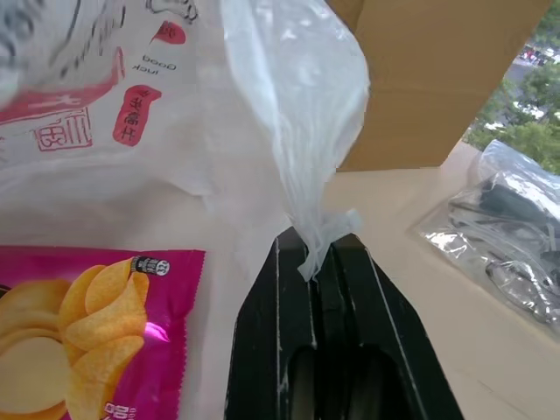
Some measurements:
Q: I want to know how far pixel (110, 339) is from the camera. Use cm.
A: 15.2 cm
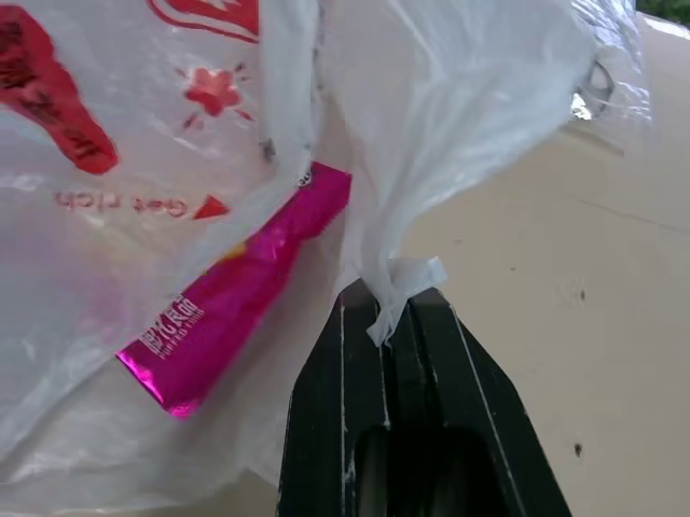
Q: I want to know how far the pink packet at (237, 296) is from the camera. Use cm.
A: 14.1 cm
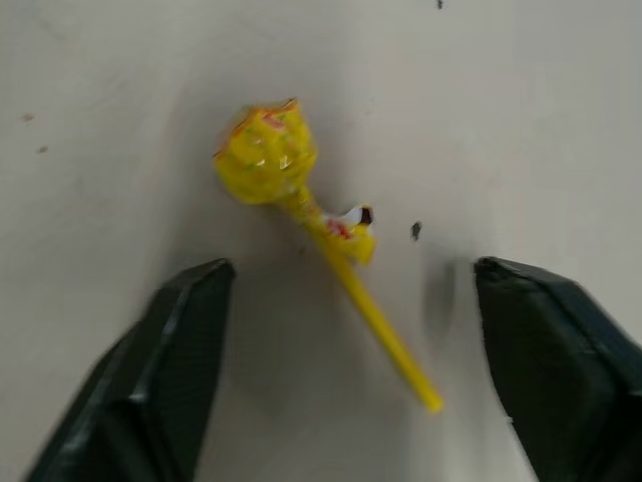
Q: I want to know how far pixel (219, 302) is from the camera. Use cm.
A: 8.2 cm
